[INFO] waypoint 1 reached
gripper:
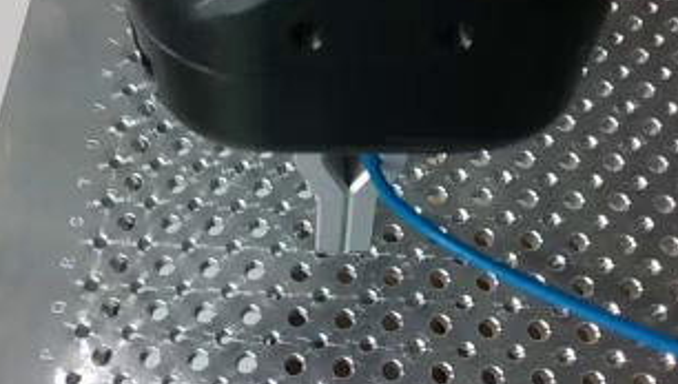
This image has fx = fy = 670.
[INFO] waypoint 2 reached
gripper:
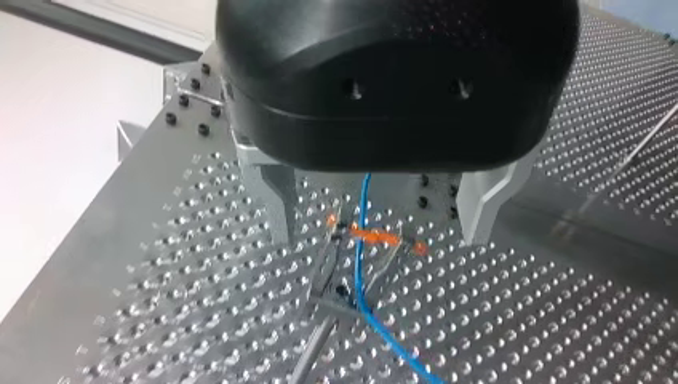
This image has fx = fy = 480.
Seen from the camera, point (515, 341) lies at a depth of 37.9 cm.
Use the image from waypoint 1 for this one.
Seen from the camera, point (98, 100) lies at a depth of 32.5 cm.
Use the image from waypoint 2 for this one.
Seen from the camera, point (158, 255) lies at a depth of 34.1 cm.
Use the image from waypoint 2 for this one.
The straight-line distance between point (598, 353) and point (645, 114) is 49.7 cm.
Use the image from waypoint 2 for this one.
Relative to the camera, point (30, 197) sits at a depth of 36.4 cm.
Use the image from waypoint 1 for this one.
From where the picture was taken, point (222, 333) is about 28.0 cm away.
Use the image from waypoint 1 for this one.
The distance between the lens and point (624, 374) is 27.9 cm.
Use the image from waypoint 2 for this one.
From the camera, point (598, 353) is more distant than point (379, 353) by 5.7 cm.
